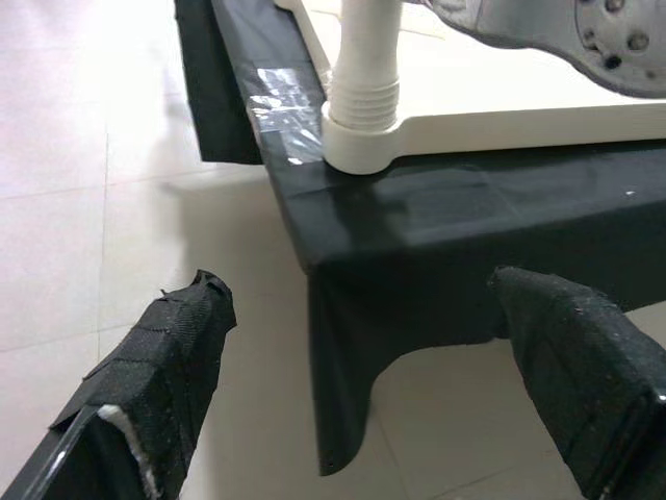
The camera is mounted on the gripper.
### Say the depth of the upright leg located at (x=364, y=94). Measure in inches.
10.0

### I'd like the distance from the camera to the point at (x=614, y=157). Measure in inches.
12.5

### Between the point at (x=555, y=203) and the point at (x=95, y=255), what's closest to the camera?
point at (x=555, y=203)

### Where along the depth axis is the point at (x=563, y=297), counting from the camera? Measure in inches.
3.1

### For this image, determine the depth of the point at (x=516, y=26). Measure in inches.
5.7

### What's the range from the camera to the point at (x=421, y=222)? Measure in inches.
10.1

